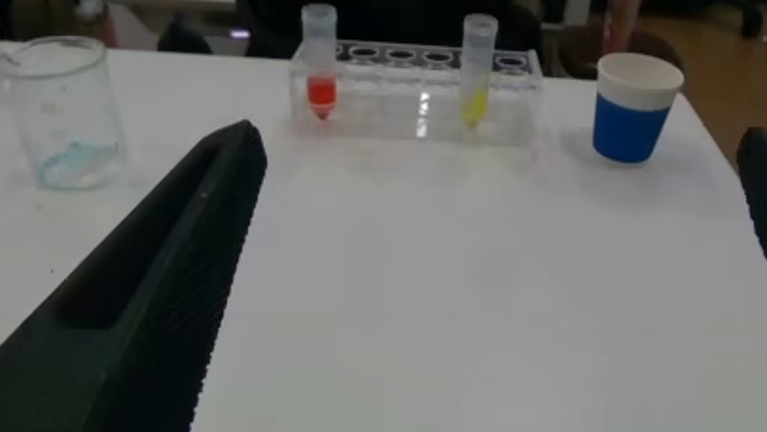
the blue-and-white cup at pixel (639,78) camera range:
23in
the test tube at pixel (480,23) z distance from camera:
22in
